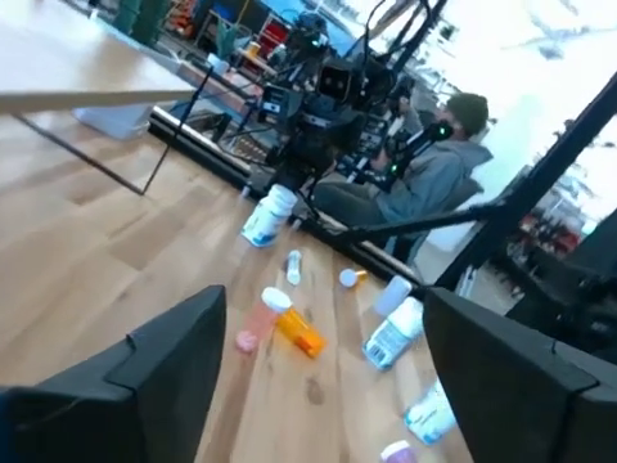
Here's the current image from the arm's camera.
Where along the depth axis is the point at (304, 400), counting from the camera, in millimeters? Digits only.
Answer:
374
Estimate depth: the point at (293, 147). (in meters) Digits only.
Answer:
0.723
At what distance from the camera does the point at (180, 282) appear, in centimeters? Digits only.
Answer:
41.3
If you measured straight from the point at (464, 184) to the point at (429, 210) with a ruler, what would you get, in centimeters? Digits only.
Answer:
21.8
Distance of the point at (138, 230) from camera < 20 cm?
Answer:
no
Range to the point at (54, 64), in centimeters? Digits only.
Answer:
26.0
